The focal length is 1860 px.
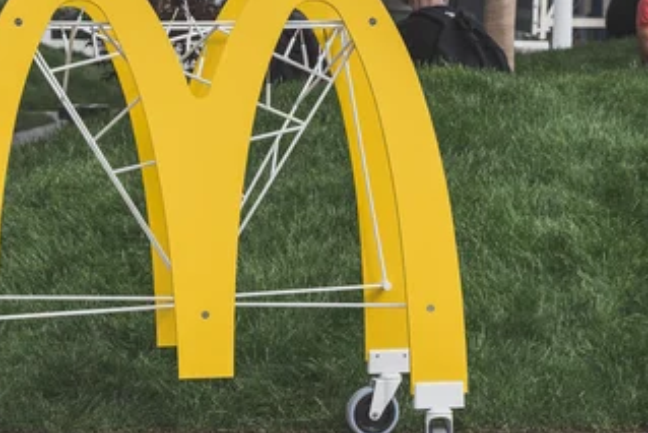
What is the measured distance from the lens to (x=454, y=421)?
18.9 feet

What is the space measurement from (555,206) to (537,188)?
19 cm

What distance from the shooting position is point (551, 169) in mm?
7926

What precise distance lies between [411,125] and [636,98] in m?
4.24

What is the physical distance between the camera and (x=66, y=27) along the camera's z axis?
519 centimetres

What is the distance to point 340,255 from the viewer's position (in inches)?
280

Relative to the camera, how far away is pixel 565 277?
6844 mm

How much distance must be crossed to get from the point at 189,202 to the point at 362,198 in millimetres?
868

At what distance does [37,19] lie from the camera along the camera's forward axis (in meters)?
4.99

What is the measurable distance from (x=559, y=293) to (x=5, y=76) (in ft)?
8.09

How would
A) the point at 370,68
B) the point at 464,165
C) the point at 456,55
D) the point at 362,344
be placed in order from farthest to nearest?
the point at 456,55 > the point at 464,165 > the point at 362,344 > the point at 370,68

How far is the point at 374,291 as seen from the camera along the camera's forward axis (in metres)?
5.72

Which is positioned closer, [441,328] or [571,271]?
[441,328]

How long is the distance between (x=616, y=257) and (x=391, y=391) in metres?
1.67

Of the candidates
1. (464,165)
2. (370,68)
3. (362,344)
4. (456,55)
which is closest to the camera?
(370,68)

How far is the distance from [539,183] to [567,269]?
0.88 m

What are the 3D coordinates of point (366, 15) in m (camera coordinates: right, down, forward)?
(0.12, -0.56, 5.17)

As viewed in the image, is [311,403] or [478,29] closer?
[311,403]

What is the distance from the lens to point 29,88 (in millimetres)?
16428

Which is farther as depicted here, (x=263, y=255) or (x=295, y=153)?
(x=295, y=153)

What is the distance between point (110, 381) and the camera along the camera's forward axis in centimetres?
612

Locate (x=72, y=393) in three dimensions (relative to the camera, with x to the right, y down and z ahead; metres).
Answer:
(-0.82, 0.57, 6.07)

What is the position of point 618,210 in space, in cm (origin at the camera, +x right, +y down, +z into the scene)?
(119, -2, 750)
